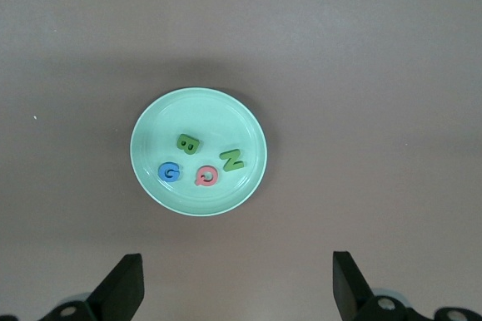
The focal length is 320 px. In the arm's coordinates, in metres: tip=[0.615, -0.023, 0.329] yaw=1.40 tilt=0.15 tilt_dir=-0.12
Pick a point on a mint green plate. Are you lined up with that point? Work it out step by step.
Mint green plate: pixel (208, 115)
Spot straight below the gripper: (247, 123)
Error right in the picture: about -0.057 m
Error up in the picture: about 0.013 m
Picture right, in the arm's axes = (cos(yaw), sin(yaw)) = (cos(1.40), sin(1.40)) = (0.170, 0.985)
Picture up, in the arm's axes = (-sin(yaw), cos(yaw)) = (-0.985, 0.170)
Move = error right * picture right + error up * picture up = -0.057 * (0.170, 0.985) + 0.013 * (-0.985, 0.170) = (-0.022, -0.054) m
New position = tip + move = (0.615, -0.023) + (-0.022, -0.054) = (0.593, -0.077) m
Length of the move = sqrt((-0.022)^2 + (-0.054)^2) = 0.058 m
Lined up (within 0.02 m)? 0.058 >= 0.02, so no
